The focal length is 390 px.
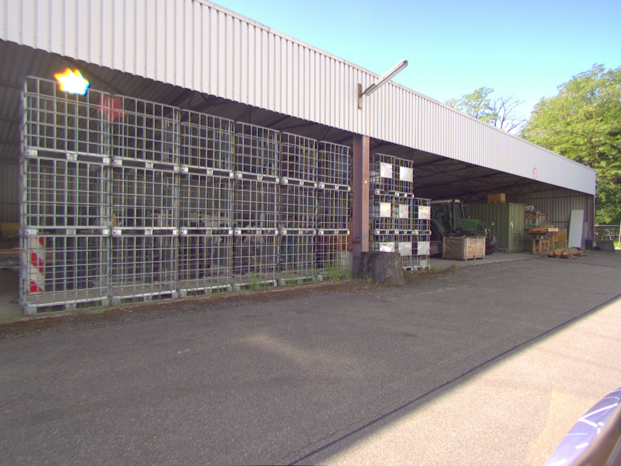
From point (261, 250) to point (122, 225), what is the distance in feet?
10.7

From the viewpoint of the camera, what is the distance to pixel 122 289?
21.0 feet

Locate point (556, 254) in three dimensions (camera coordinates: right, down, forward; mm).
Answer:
(12912, 1078, 21348)

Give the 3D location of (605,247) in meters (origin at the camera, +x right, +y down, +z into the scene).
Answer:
(20.52, 0.97, 28.53)

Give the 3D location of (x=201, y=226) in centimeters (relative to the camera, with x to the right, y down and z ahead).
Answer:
(-255, -15, 884)

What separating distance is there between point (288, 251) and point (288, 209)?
3.09 feet

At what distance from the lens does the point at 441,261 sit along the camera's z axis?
15.9 m

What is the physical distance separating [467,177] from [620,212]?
18.8 meters

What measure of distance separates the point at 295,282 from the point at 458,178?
23.6 meters

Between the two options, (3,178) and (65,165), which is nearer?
(65,165)

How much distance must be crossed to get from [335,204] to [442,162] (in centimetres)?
1452

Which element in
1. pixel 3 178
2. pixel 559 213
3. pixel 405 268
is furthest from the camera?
pixel 559 213

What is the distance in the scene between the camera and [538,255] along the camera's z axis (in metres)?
20.5

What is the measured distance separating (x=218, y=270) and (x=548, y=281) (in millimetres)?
8888

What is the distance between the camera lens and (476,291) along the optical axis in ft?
29.6

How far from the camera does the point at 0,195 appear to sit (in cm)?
1607

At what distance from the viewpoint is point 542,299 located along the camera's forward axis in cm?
820

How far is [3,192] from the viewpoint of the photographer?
16165 mm

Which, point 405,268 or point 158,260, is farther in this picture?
point 405,268

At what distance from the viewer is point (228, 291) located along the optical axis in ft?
25.5

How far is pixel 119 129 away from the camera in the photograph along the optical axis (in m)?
7.18

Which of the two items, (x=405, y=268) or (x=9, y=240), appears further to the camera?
(x=9, y=240)

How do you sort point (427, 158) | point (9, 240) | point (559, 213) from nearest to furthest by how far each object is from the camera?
point (9, 240)
point (427, 158)
point (559, 213)
